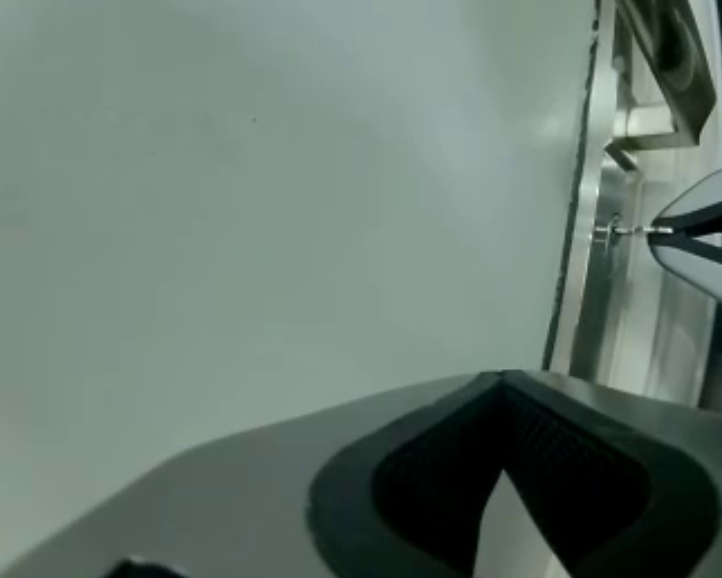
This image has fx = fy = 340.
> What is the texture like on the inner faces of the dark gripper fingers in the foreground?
They have a fine, bumpy grid-like texture.
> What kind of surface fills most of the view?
A smooth, pale grey-green surface
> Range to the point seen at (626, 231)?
The range from the camera to the point seen at (626, 231) is 6.1 inches.
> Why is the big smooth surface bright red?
It isn't red; it's pale grey-green.
